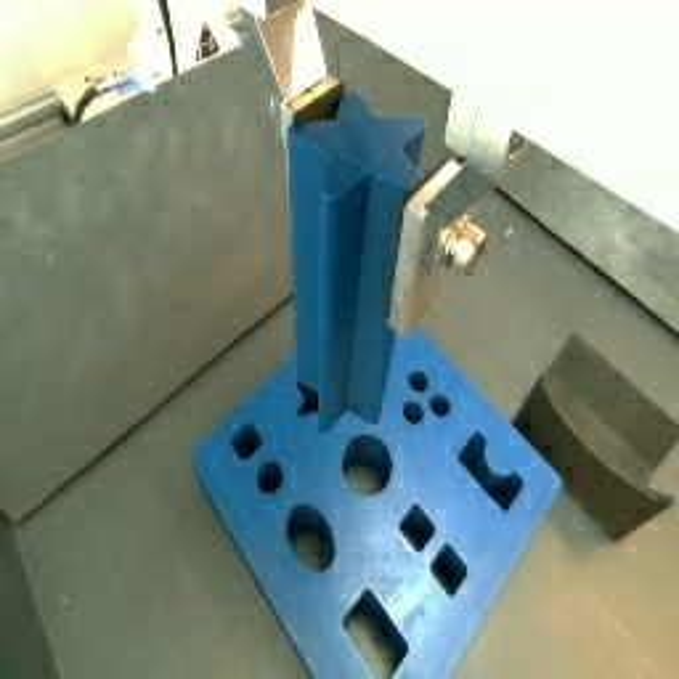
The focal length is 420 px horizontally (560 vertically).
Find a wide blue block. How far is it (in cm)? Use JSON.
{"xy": [425, 558], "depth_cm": 31.6}
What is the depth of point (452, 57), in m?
0.08
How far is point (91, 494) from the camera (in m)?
0.38
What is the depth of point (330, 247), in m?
0.12
